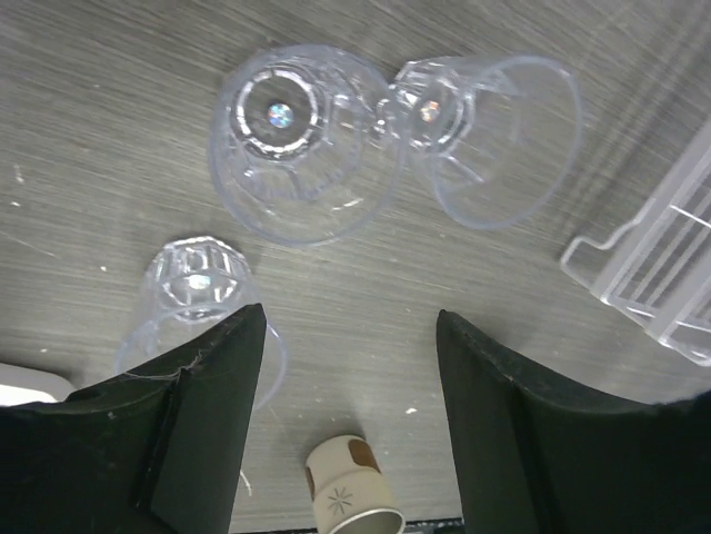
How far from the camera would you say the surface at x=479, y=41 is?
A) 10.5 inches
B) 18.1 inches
A

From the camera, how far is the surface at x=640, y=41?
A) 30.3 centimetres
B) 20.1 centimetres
A

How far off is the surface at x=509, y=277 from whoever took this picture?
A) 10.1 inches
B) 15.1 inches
B

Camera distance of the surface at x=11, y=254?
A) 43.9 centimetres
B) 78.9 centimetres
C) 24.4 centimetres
C

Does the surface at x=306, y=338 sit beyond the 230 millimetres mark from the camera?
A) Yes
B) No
A

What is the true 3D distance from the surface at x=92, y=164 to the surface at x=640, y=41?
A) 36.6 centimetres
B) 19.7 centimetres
A

